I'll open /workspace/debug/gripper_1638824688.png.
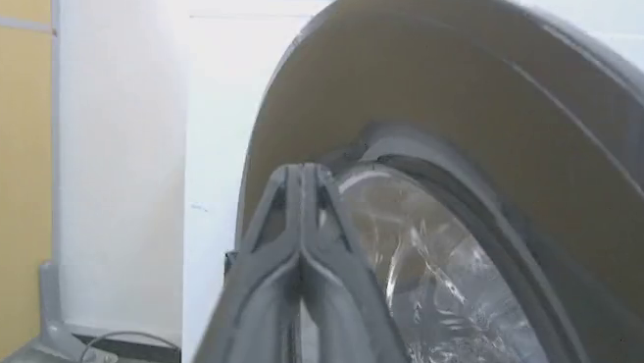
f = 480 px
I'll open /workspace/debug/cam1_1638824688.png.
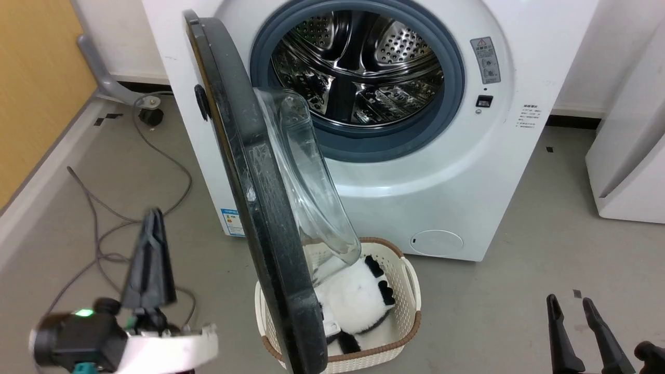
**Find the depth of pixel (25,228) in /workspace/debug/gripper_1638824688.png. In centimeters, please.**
102

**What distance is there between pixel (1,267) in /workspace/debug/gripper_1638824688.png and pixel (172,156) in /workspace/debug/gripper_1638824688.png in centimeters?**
41

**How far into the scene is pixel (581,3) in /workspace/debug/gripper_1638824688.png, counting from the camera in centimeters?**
42

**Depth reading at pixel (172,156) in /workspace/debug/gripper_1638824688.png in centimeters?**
104

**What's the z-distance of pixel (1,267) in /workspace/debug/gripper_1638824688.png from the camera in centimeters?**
97

